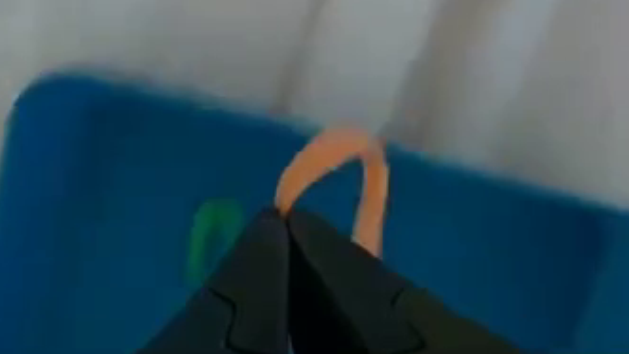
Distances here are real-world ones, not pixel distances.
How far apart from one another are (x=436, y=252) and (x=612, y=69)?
104 mm

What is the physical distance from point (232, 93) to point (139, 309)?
0.321 ft

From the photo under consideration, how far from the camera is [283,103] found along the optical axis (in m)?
0.244

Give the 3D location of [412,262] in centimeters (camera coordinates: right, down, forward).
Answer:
(4.0, 3.5, 27.1)

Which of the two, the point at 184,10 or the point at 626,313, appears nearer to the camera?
the point at 184,10

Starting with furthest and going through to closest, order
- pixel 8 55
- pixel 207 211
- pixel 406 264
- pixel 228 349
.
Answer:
pixel 406 264
pixel 207 211
pixel 8 55
pixel 228 349

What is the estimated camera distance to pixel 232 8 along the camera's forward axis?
0.232m

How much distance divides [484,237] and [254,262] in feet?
0.680

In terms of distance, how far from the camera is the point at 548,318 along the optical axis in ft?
0.951

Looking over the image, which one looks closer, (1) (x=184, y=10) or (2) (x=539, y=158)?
(1) (x=184, y=10)

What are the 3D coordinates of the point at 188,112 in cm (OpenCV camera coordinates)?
(-5.0, -2.5, 23.8)

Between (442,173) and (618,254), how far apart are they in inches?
3.43

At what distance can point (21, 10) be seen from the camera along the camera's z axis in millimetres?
215

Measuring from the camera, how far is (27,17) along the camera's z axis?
0.216m

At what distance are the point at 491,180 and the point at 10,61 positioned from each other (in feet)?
0.655

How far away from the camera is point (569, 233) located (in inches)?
11.10

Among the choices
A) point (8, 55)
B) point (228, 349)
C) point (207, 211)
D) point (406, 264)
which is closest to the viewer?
point (228, 349)

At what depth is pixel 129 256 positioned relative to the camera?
0.810 feet

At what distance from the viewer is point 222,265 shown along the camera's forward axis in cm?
8.2

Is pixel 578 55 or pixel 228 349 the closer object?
pixel 228 349

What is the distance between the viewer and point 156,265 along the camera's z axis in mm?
250

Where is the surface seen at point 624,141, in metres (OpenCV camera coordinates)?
(0.128, -0.016, 0.277)

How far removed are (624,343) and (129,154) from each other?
0.225 meters
